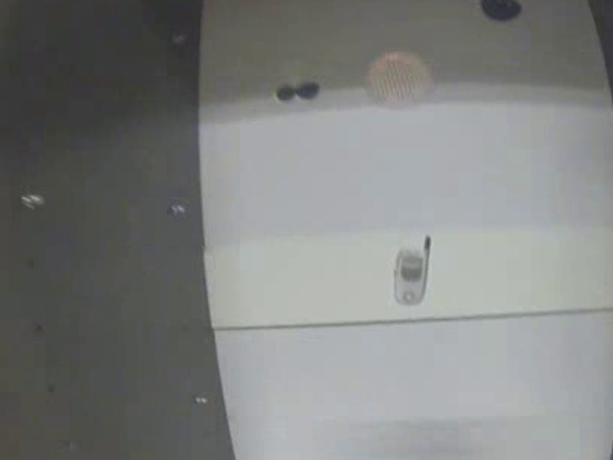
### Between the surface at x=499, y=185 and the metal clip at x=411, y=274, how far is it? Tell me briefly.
Around 10.6 centimetres, point to point.

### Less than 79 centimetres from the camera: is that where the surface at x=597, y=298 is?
yes

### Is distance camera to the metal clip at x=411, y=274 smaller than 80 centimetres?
yes

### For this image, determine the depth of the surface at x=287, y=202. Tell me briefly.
39.3 centimetres or so.

